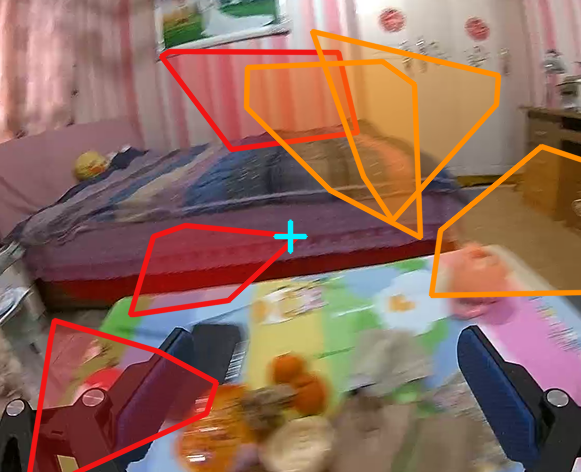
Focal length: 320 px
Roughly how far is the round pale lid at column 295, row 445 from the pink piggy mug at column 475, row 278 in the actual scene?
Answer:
Best guess: 29.1 centimetres.
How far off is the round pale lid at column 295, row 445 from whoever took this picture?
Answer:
I'd estimate 23.0 centimetres.
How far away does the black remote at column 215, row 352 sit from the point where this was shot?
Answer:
Around 36.6 centimetres.
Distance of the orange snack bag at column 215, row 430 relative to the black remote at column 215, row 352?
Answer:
Straight line: 15.1 centimetres.
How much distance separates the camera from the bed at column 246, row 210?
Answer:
Its depth is about 113.5 centimetres.
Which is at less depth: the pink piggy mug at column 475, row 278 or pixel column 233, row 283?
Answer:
The pink piggy mug at column 475, row 278 is the nearer one.
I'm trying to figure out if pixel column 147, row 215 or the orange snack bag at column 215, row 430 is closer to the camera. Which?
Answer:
I'd say the orange snack bag at column 215, row 430.
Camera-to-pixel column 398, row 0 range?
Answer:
I'd estimate 189.4 centimetres.
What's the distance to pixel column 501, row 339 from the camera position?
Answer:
It's 31.1 centimetres away.
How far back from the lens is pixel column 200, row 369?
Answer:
34.2 centimetres from the camera.
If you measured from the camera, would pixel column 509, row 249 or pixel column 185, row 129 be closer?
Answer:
That would be pixel column 509, row 249.
